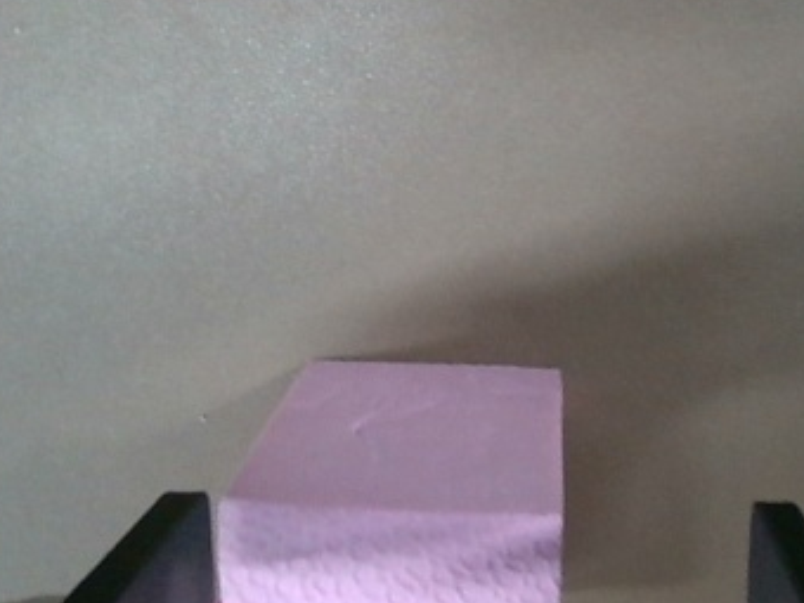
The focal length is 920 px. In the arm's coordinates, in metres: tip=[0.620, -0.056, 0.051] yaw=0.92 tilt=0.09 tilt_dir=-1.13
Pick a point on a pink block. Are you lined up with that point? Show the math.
Pink block: at (393, 511)
Going straight down, the gripper lands at: (481, 548)
Gap right in the image ≈ -0.014 m
Gap up in the image ≈ 0.010 m
Image right, in the arm's axes = (cos(yaw), sin(yaw)) = (cos(0.92), sin(0.92)) = (0.606, 0.796)
Image up, in the arm's axes = (-sin(yaw), cos(yaw)) = (-0.796, 0.606)
Move = gap right · image right + gap up · image up = -0.014 · (0.606, 0.796) + 0.010 · (-0.796, 0.606) = (-0.016, -0.005) m
Target = tip + move = (0.620, -0.056) + (-0.016, -0.005) = (0.604, -0.061) m
Distance to move = √((-0.016)² + (-0.005)²) = 0.017 m
Lined up (within 0.02 m)? 0.017 < 0.02, so yes
